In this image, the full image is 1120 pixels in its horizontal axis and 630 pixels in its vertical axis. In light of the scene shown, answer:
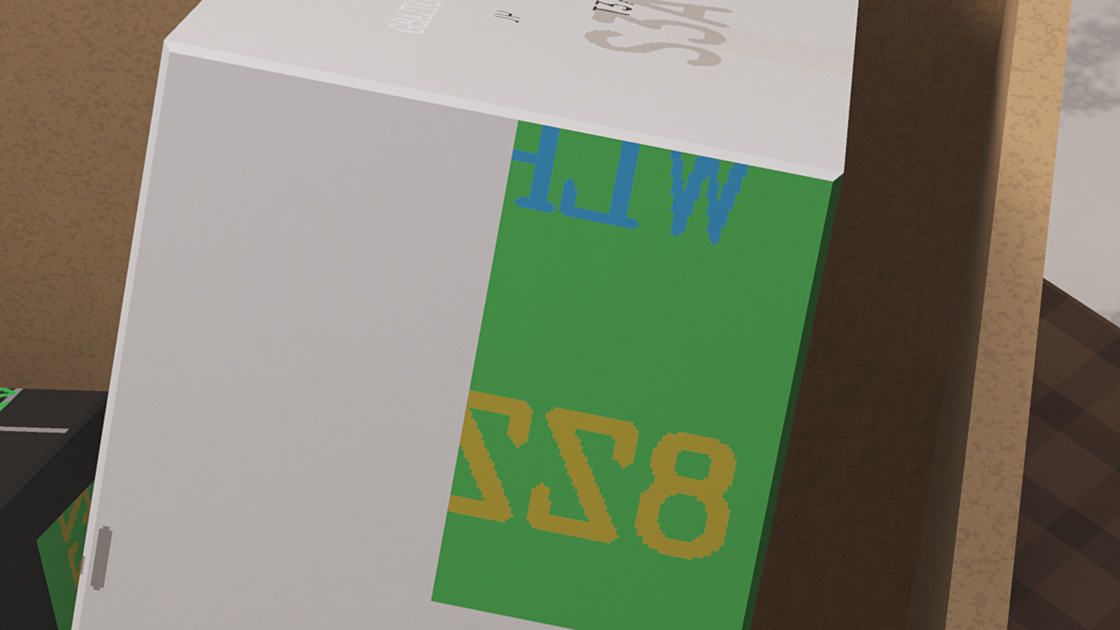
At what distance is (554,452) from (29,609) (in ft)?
0.719

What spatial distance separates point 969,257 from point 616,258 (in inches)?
7.50

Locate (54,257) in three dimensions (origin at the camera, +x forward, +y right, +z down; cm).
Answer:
(61.3, -7.6, -0.9)

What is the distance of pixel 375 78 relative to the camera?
373 millimetres

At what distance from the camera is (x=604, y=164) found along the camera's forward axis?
0.371 meters

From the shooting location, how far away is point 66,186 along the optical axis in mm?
602

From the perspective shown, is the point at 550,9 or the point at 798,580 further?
the point at 798,580

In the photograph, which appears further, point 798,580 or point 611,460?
point 798,580

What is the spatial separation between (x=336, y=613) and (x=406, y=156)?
1.77 inches

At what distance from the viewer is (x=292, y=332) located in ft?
1.239

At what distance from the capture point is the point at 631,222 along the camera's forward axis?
0.372 m

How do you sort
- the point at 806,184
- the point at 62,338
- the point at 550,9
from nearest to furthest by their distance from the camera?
the point at 806,184 → the point at 550,9 → the point at 62,338

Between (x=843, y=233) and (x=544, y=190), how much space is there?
21.6 centimetres

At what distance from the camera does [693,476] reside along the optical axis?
378 millimetres

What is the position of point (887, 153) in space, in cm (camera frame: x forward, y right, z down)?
(57.2, 4.6, -2.3)

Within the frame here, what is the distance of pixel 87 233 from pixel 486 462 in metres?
0.239

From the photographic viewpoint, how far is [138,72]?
583 millimetres

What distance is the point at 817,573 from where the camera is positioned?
0.637 meters

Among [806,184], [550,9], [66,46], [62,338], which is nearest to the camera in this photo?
[806,184]

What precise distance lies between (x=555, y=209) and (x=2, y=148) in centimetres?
24.1

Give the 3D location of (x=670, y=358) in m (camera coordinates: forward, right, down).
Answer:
(0.375, 0.010, 0.004)

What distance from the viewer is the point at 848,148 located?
572 mm

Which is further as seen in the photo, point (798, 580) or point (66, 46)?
point (798, 580)
